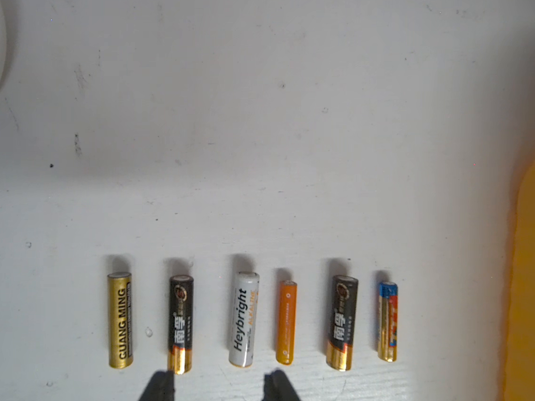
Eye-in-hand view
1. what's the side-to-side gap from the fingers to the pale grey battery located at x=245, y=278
The left-right offset of the pale grey battery located at x=245, y=278 with respect to the end effector is 1.4 cm right.
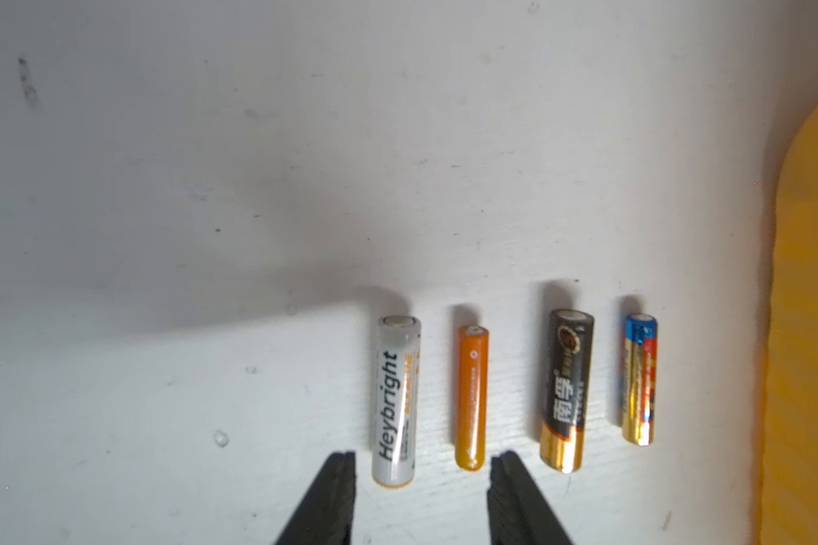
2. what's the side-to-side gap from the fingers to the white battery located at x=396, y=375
The left-right offset of the white battery located at x=396, y=375 with respect to the end effector is 0.9 cm left.
